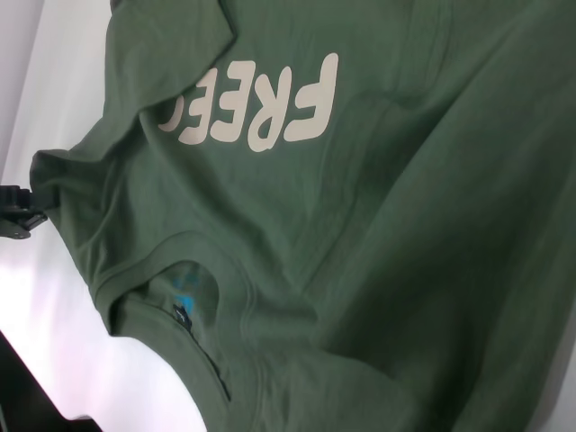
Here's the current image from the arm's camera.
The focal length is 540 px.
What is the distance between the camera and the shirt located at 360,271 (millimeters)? It's about 229 millimeters away.
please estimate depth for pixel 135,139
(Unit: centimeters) Depth: 42.7 centimeters.
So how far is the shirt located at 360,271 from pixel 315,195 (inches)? That's roughly 2.4 inches.
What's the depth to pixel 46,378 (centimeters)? Roughly 52.7 centimeters.
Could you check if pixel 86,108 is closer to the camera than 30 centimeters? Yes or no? no
